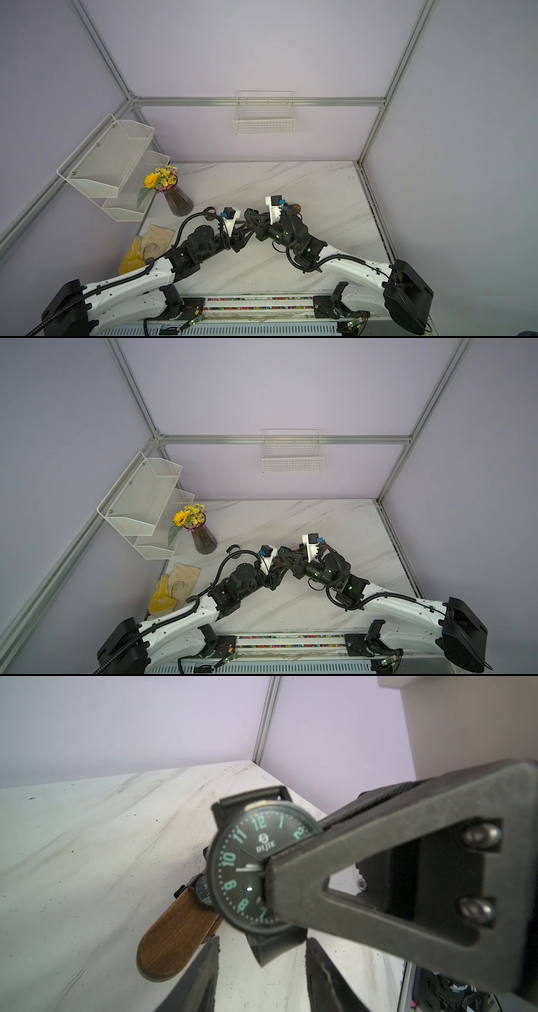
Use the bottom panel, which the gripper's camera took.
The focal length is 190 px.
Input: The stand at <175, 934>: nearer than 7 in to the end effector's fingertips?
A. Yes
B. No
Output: A
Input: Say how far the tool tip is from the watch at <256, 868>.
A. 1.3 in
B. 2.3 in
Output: B
